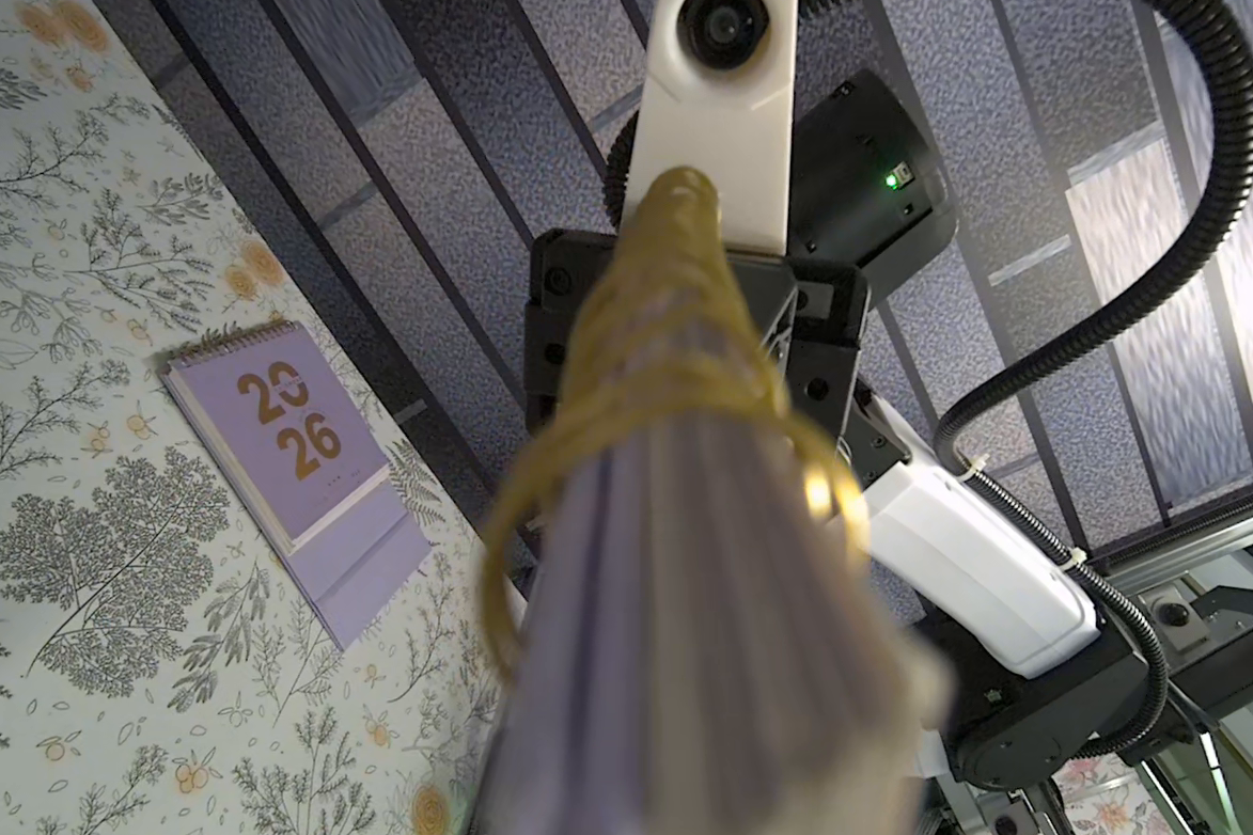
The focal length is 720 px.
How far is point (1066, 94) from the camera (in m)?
0.60
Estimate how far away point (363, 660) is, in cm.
52.4
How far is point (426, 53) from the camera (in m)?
0.63
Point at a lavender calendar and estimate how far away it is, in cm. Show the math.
Position in the image: (277, 421)
Endpoints: (224, 340), (392, 594)
Apparent span = sqrt((392 - 224)^2 + (594 - 340)^2) = 305 px
Physical span: about 21.8 cm
Distance = focal length * physical span / apparent span = 720 * 21.8 / 305 = 51.5 cm
